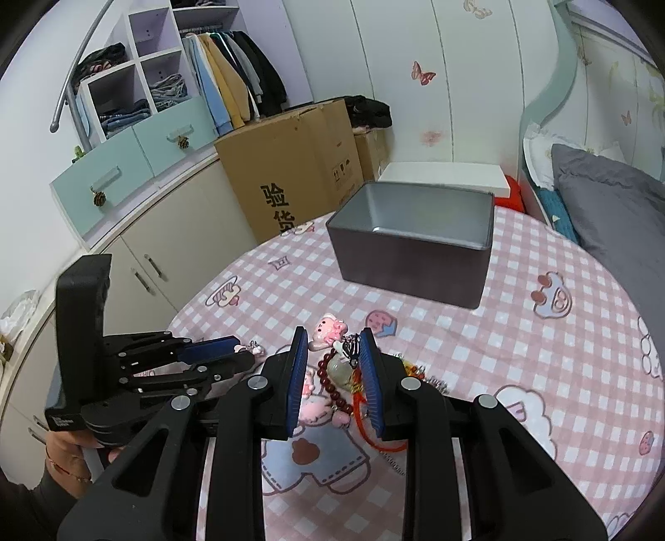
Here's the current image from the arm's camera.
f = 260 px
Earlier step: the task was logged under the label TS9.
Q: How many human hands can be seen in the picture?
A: There is one human hand in view.
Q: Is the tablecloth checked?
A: Yes, it is.
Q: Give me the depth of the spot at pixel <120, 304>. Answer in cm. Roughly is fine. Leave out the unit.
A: 63
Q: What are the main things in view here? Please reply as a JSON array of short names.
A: ["pile of beaded jewellery", "open dark grey bin", "cardboard box", "table with patterned cloth", "hanging clothes", "folded clothes", "cabinets", "bed", "black gripper", "human hand"]
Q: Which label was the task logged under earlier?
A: TS9
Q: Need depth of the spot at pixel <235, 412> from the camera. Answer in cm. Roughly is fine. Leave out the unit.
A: 6
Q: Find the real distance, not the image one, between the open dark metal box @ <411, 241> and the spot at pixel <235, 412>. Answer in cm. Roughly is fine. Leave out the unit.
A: 16
